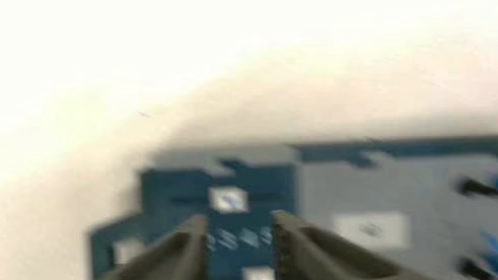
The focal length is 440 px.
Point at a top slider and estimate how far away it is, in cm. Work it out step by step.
Location: (227, 200)
Edges: (209, 199), (247, 199)
Size in pixels = 247 - 209 = 38 px
True size ≈ 2.6 cm
Distance from the camera = focal length * true size / size in pixels = 440 * 2.6 / 38 = 30.1 cm
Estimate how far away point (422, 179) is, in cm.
30.3
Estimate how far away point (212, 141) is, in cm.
38.8
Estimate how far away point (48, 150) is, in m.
0.390
